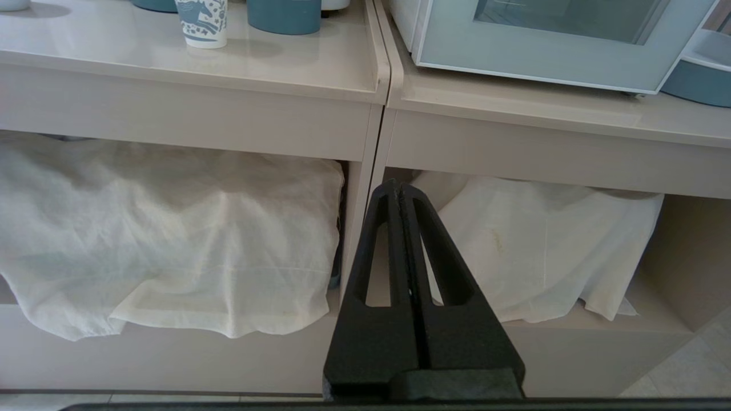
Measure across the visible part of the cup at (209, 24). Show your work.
Real size ≈ 5.5 cm
Opposite edges: (180, 24), (226, 24)
Size in pixels = 226 - 180 = 46 px
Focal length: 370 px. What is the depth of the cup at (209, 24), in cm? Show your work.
Depth = focal length * real size / size in pixels = 370 * 5.5 / 46 = 44.2 cm
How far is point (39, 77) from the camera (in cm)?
42.1
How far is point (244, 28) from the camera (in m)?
0.571
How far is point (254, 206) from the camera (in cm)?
70.2
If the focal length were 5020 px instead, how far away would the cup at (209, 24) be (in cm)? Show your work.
Depth = focal length * real size / size in pixels = 5020 * 5.5 / 46 = 600.2 cm
